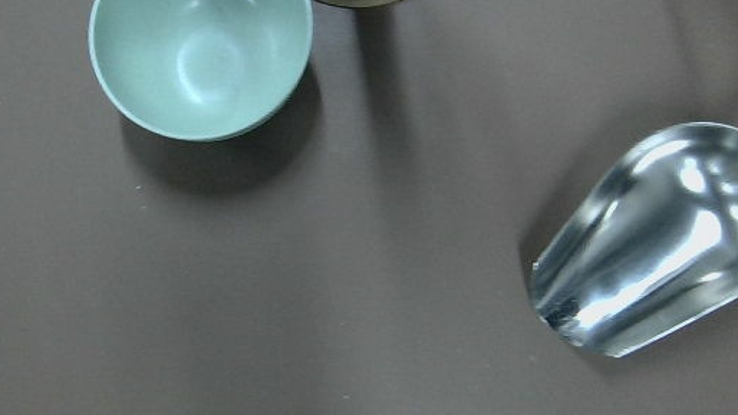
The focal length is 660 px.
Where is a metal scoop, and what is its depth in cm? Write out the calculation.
Pixel: (645, 259)
Edge pixels: (611, 169), (691, 320)
Span in pixels = sqrt((691 - 611)^2 + (320 - 169)^2) = 171 px
Actual span ≈ 9.3 cm
Distance from the camera = focal length * actual span / span in pixels = 660 * 9.3 / 171 = 35.9 cm
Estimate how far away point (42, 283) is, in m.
0.441
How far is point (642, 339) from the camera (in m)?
0.374
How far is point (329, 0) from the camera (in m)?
0.441
